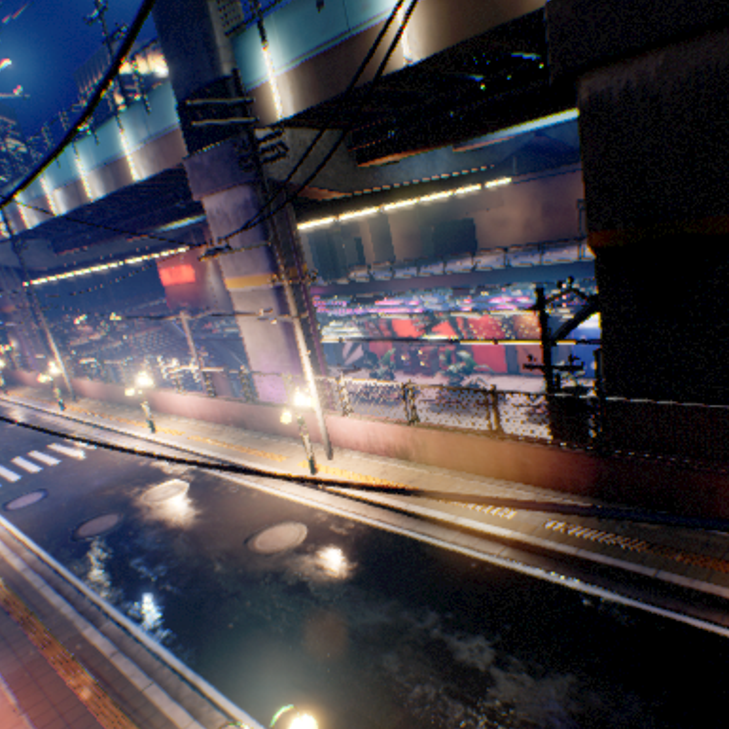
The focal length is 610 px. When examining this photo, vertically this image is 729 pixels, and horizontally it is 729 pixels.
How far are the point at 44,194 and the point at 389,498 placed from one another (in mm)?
28941

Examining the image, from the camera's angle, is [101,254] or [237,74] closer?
[237,74]

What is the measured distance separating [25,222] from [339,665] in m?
36.7

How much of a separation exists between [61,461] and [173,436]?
4738mm

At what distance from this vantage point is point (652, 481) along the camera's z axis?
1116 centimetres

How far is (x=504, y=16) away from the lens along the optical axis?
13170mm

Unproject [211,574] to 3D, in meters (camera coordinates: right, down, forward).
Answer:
(-3.33, 4.61, 12.76)

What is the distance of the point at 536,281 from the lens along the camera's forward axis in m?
37.9

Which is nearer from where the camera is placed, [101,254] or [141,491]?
[141,491]

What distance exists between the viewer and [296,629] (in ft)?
33.9

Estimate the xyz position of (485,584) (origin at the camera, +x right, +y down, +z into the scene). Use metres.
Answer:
(2.18, 3.98, 10.51)

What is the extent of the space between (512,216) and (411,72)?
46.6 metres

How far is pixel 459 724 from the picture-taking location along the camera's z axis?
7.67 metres

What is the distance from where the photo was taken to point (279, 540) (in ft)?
44.7

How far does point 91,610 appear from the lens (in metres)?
12.3

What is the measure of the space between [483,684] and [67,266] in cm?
4599

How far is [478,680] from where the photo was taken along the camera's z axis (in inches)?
329

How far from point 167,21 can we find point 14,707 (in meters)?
19.3

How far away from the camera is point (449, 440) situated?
47.8 ft

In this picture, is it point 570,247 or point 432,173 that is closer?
point 432,173

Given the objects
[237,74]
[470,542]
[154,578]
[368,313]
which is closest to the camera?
[470,542]

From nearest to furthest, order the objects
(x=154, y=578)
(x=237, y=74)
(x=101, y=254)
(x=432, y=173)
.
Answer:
1. (x=154, y=578)
2. (x=237, y=74)
3. (x=432, y=173)
4. (x=101, y=254)

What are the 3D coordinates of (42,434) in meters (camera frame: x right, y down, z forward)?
(-14.98, 3.38, 28.09)
